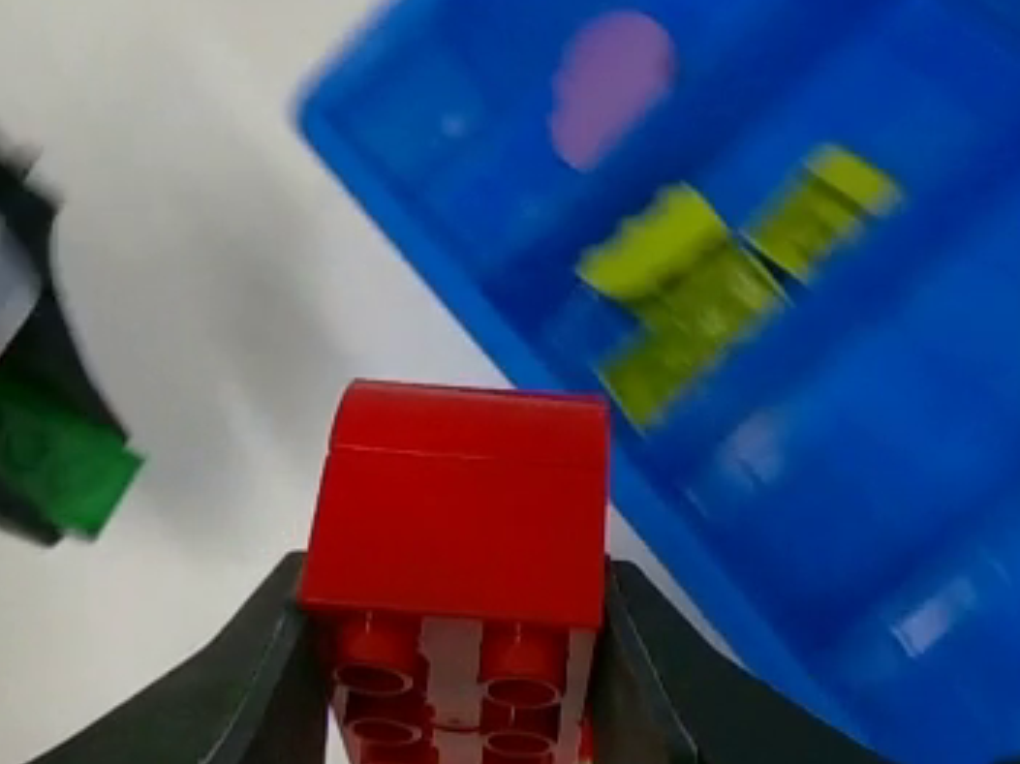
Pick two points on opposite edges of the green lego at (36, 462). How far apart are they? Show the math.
Physical size ≈ 2.8 cm
Edges: (17, 492), (69, 414)
Apparent size = sqrt((69 - 17)^2 + (492 - 414)^2) = 94 px
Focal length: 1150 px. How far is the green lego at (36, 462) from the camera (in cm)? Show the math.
Distance = focal length * physical size / apparent size = 1150 * 2.8 / 94 = 34.3 cm
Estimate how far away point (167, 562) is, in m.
0.47
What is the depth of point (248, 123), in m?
0.52
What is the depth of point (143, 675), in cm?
46.3
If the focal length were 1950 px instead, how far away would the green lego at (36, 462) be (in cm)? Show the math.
Distance = focal length * physical size / apparent size = 1950 * 2.8 / 94 = 58.1 cm
